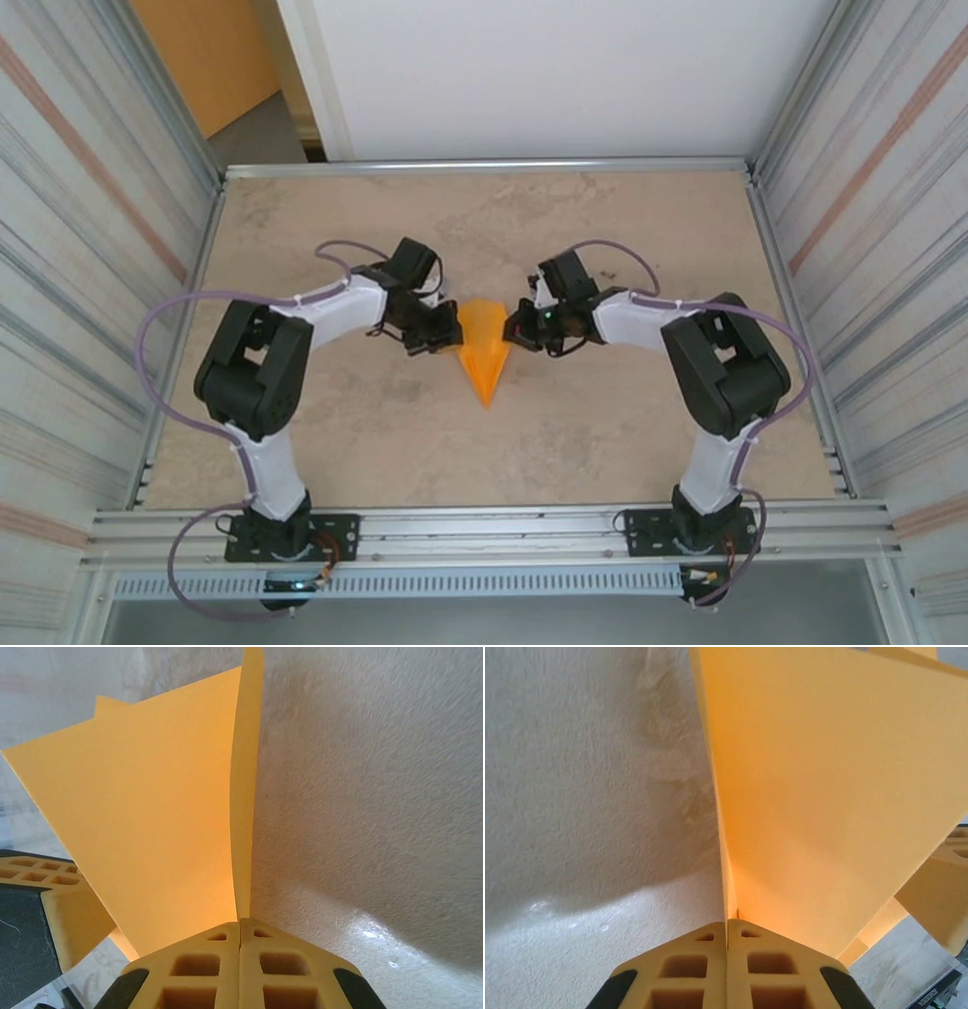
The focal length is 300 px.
(1) Does the orange sheet at (832, 790) sit beyond the 2.2 inches mark from the camera? True or false?
Solution: True.
(2) Does the surface at (547, 910) sit beyond the 8 inches mark from the camera? True or false?
Solution: False.
(3) Does the surface at (769, 751) sit beyond the 1 inch mark from the camera? True or false?
Solution: True.
(4) Does the surface at (828, 902) sit beyond the 3 inches mark from the camera? True or false?
Solution: True.
(5) Does the surface at (877, 730) sit beyond the 1 inch mark from the camera? True or false?
Solution: True.
(6) Does the surface at (935, 811) sit beyond the 7 inches mark from the camera? True or false?
Solution: False.
